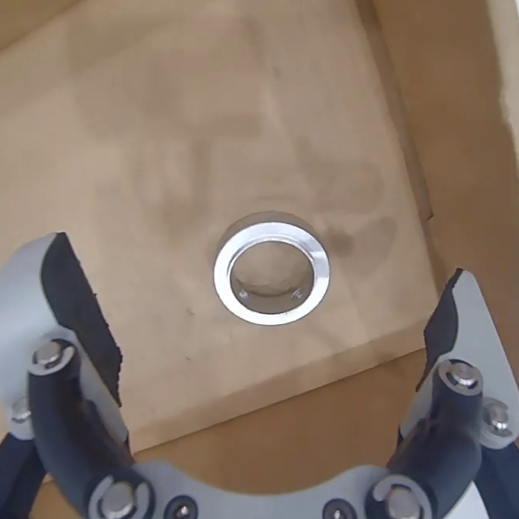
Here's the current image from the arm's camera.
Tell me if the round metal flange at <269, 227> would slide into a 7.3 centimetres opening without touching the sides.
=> Yes.
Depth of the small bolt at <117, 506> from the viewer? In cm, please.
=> 5.7 centimetres.
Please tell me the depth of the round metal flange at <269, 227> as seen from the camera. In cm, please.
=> 15.1 centimetres.
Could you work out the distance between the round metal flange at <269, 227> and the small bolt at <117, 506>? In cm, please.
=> 11.0 centimetres.
